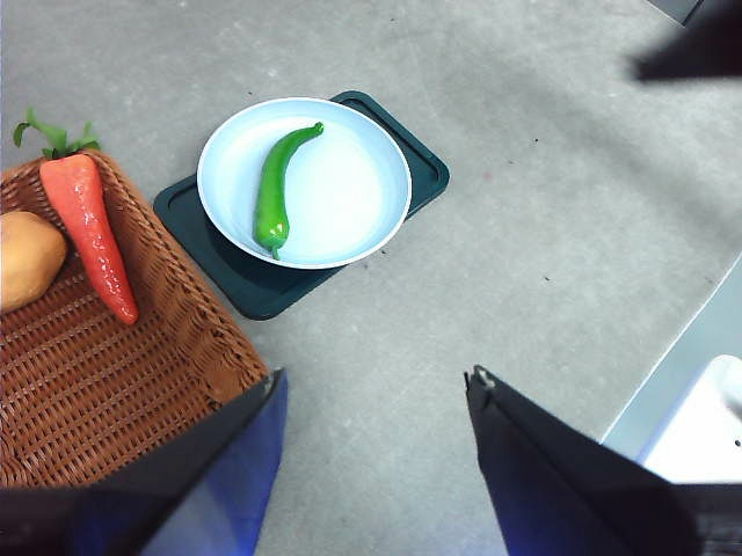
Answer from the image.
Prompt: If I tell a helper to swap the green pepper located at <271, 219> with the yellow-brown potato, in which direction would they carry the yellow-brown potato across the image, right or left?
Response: right

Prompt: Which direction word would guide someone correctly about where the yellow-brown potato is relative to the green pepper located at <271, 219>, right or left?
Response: left

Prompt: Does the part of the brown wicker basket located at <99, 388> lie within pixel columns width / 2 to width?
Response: no

